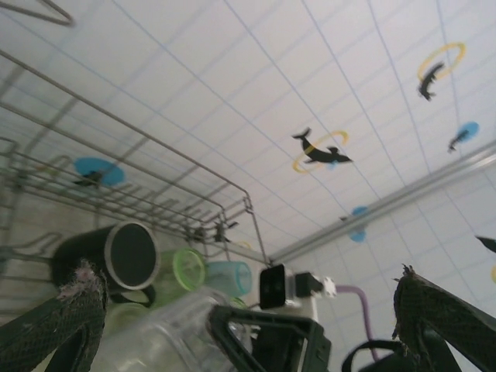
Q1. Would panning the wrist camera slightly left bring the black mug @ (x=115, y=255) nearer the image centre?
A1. yes

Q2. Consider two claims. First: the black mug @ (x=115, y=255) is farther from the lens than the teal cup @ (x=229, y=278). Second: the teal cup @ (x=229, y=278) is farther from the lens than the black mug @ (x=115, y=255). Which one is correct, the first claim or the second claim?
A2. the second claim

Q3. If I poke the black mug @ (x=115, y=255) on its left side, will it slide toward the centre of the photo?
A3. yes

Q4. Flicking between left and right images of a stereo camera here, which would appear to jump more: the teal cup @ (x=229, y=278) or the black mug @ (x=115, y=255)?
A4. the black mug

